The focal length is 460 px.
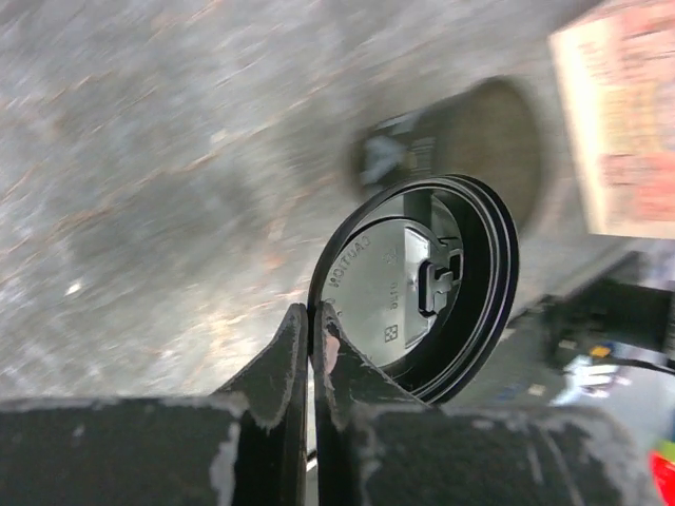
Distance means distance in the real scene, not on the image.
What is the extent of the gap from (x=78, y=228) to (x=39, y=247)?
0.018 meters

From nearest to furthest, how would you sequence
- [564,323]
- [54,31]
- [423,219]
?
[423,219], [54,31], [564,323]

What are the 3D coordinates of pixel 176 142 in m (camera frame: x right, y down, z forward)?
(-0.084, -0.057, 0.232)

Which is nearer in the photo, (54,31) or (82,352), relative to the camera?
(54,31)

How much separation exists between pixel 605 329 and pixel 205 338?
0.420 meters

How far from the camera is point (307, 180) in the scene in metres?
0.280

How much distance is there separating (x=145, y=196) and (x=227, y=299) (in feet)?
0.239

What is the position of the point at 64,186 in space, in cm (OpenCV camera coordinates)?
(-12.7, -3.1, 20.4)

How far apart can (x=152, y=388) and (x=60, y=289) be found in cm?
7.1

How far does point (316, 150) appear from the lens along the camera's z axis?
0.924 feet

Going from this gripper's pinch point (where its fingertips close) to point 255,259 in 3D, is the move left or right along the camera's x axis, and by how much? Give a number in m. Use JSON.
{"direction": "left", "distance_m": 0.040}

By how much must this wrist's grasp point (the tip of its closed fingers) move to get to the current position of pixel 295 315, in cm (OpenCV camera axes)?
(-0.3, -0.2, -2.3)

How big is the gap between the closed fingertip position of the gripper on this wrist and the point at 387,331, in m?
0.036

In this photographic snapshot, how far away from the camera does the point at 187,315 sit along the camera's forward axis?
246mm

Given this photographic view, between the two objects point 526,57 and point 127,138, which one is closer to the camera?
point 127,138

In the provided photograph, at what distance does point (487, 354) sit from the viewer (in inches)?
7.14

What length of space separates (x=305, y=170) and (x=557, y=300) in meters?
0.316

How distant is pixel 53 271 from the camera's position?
206mm

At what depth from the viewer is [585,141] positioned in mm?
448

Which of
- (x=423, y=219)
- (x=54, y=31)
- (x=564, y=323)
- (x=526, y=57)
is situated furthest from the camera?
(x=564, y=323)

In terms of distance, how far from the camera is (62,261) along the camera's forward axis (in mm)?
208

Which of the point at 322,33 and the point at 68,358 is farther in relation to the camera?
the point at 322,33

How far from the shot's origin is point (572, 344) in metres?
0.474

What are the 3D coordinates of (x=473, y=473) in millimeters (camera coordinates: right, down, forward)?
(9, 15, 30)

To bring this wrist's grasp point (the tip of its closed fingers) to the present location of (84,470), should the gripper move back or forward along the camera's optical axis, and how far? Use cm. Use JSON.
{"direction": "back", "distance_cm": 12.0}

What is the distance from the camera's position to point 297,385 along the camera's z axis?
0.084 meters

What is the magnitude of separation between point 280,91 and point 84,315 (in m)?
0.160
